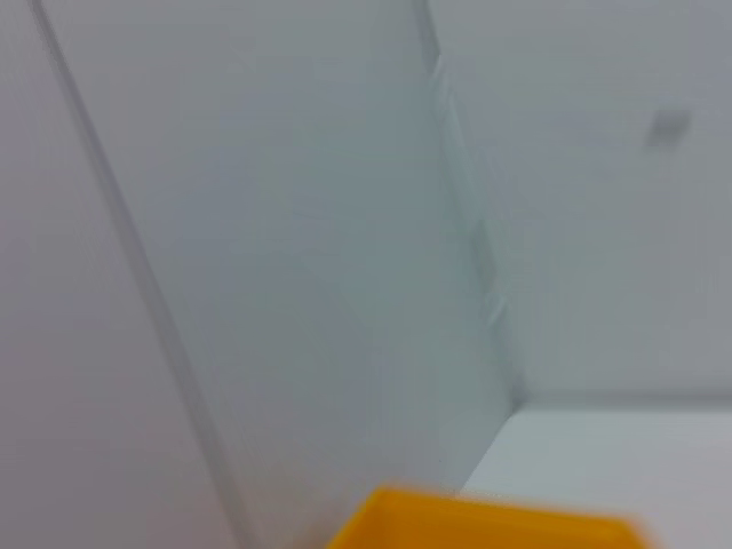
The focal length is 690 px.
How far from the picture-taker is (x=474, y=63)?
658 mm

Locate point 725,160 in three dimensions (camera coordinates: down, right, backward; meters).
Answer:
(-0.099, 0.310, -0.594)

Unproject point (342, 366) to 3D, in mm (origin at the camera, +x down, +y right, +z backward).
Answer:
(74, -13, -576)

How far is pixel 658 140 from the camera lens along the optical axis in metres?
0.61

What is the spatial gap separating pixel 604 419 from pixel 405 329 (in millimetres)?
249

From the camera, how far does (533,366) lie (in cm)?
75.1

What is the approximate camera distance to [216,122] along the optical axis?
48.0cm

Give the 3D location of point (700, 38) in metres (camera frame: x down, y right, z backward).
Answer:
(-0.193, 0.277, -0.568)

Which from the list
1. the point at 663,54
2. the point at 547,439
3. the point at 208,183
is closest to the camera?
the point at 208,183

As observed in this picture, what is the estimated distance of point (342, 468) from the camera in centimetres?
56.7

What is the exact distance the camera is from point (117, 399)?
0.41 m

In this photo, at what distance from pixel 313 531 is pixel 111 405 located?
8.15 inches

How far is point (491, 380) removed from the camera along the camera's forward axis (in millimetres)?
784

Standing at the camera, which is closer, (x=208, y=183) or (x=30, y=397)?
(x=30, y=397)

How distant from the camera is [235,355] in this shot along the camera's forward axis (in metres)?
0.48

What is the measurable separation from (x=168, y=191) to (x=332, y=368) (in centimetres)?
20.3

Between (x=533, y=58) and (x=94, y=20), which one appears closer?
(x=94, y=20)

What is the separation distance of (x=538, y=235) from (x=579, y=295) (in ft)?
0.24

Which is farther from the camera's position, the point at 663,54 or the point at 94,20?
the point at 663,54

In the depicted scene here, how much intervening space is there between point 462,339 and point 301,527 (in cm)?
29.4

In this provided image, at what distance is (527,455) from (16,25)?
0.59 m

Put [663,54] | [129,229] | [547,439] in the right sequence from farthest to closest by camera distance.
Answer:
[547,439] → [663,54] → [129,229]

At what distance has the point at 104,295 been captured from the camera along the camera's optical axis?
405 millimetres
